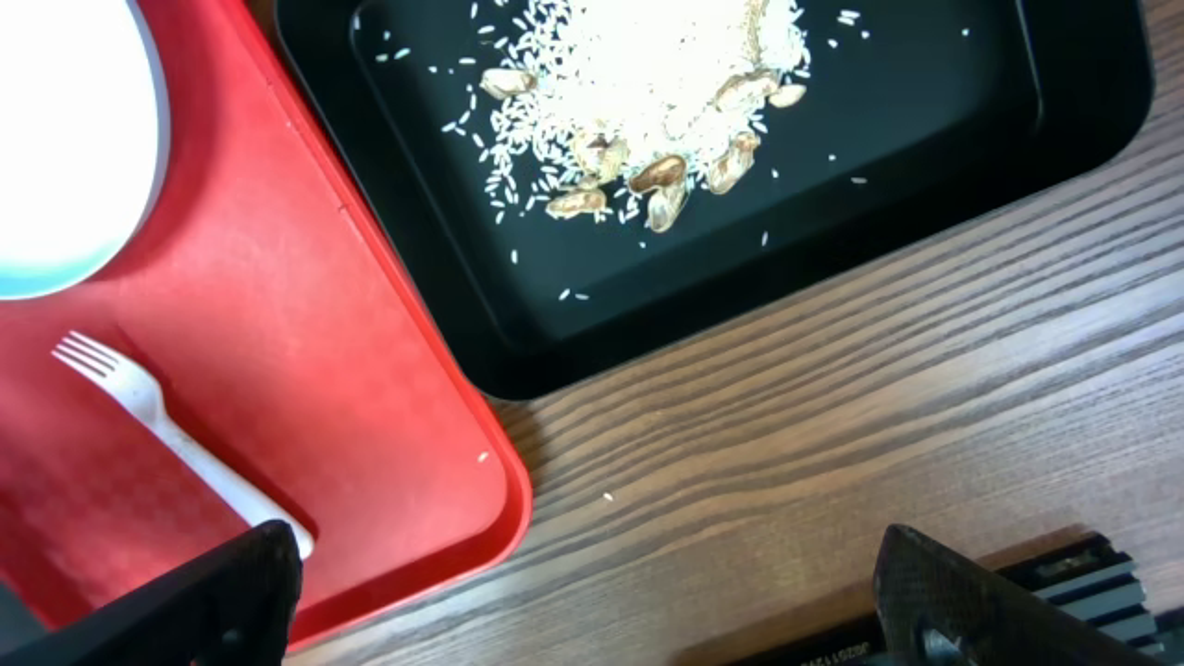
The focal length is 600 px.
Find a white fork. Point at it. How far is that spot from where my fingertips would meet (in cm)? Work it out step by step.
Where the fingertips would meet: pixel (584, 552), depth ≈ 9.5 cm
White fork: pixel (100, 363), depth ≈ 30.0 cm
Ahead = object depth - fingertip depth = 30.0 - 9.5 = 20.5 cm
Right of the fingertips ≈ -24.5 cm
Down from the fingertips ≈ -1.9 cm
Straight-line distance = √(ahead² + right² + down²) = √(20.5² + (-24.5)² + (-1.9)²) = 32.0 cm
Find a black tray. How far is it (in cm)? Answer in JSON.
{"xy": [972, 117], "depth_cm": 24.5}
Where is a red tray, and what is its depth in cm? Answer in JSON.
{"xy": [256, 298], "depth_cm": 28.9}
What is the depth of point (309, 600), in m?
0.342
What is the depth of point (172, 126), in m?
0.267
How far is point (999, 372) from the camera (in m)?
0.277
